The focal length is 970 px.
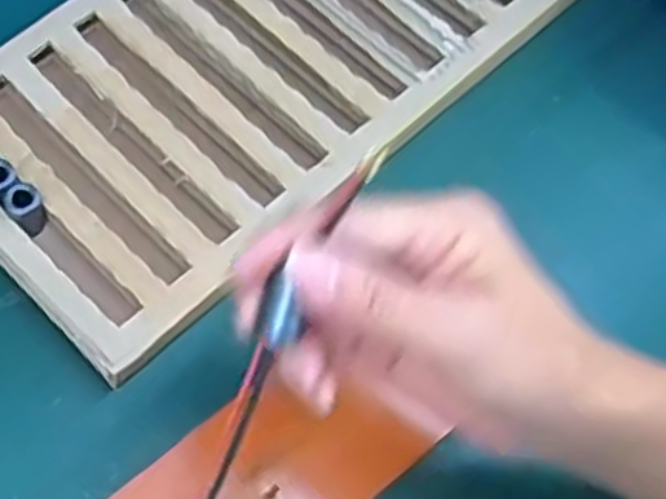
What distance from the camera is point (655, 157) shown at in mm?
564

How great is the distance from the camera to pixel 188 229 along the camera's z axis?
0.465 m

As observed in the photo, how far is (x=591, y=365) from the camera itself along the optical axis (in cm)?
36.6

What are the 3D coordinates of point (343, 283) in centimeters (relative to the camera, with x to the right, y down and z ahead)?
(0.2, 1.2, 34.0)

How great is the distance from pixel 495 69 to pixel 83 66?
0.727 feet

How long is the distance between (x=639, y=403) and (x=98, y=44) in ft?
1.001

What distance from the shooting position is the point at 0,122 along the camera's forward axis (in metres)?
0.467

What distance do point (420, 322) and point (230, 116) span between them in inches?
7.64

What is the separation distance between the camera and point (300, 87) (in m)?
0.515

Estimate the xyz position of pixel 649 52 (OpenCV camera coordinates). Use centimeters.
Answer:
(17.0, -10.9, 57.7)

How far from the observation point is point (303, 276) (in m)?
0.337

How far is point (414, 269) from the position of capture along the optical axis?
35.1cm

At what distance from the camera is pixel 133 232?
472 millimetres

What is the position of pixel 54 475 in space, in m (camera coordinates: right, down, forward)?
(-0.125, 0.102, 0.427)

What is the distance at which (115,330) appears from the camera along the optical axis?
0.434 meters

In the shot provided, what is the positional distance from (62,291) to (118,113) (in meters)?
0.103

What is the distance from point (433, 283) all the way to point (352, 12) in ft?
0.787
